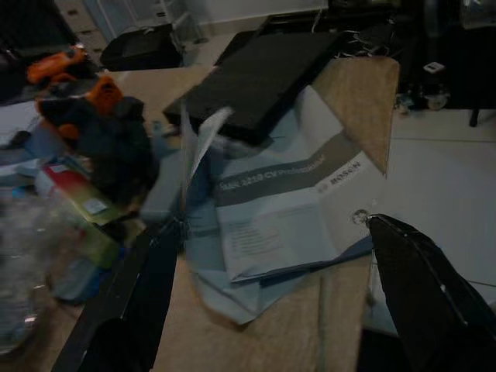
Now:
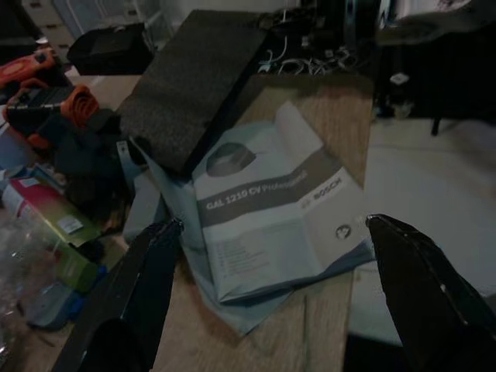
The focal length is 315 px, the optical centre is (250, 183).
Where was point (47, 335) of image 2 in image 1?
[73, 310]
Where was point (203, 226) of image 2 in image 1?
[217, 207]
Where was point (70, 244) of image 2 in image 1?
[94, 223]
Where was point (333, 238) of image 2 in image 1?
[349, 223]
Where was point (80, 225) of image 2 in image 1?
[104, 206]
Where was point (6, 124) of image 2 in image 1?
[40, 117]
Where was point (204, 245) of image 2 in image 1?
[218, 225]
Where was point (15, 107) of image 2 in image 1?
[46, 99]
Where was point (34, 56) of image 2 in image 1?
[64, 53]
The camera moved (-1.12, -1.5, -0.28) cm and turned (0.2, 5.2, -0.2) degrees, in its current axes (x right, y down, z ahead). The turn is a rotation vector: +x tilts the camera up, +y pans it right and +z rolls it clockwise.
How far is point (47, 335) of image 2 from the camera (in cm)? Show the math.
In image 1: (73, 310)
Lens distortion: small
Without the rotation = (73, 310) rotated by (-0.2, -5.2, 0.2) degrees = (32, 318)
Disparity in y = 318 - 335 = -17 px
Pixels from centre = 318 - 183 = 135 px
Depth = (focal length * move down - pixels from centre * move ahead) / disparity = (315 * (-1.5) - 135 * (-0.28)) / (-17) = (-472.5 - (-37.8)) / (-17) = -434.7 / (-17) = 25.6 cm
